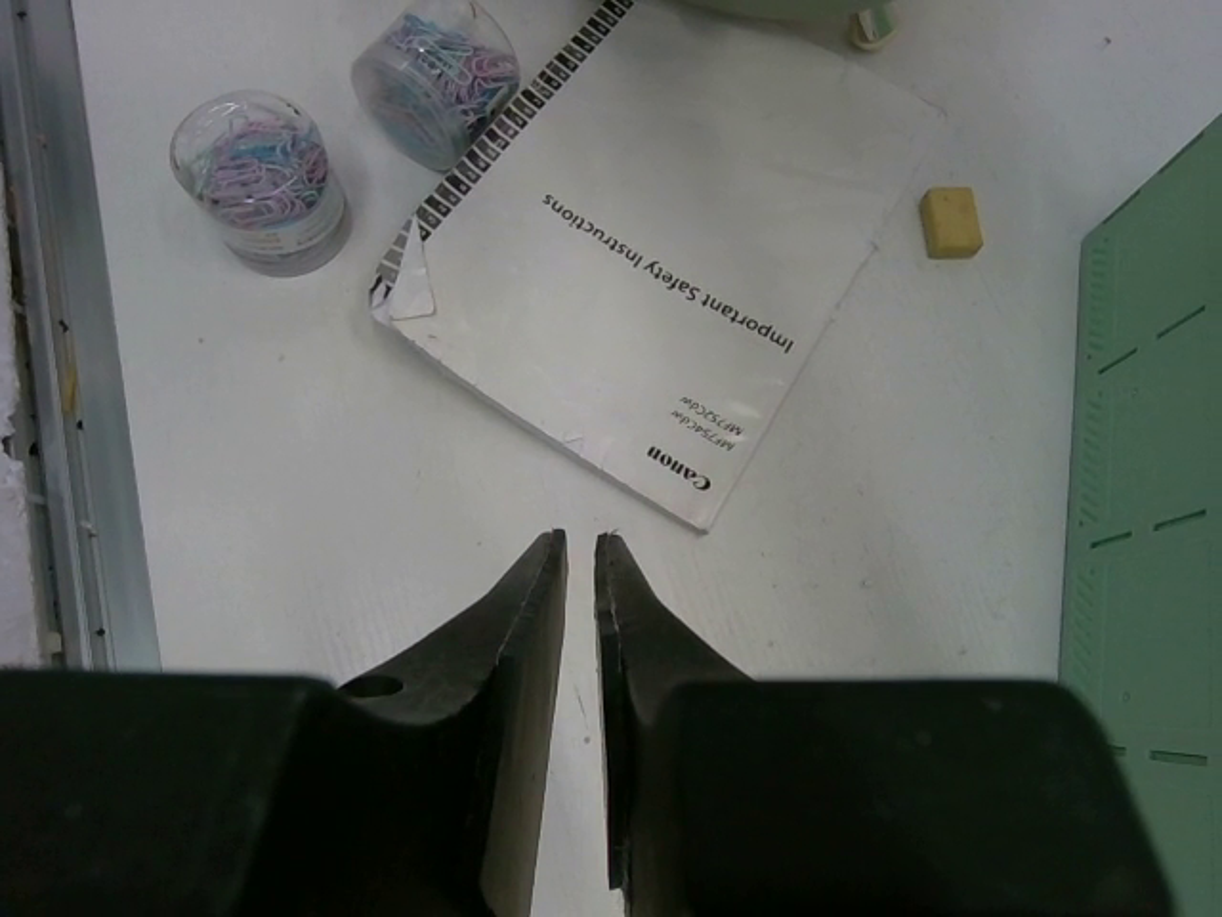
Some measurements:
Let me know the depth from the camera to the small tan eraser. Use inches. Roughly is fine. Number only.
14

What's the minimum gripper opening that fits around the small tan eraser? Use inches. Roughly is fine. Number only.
1

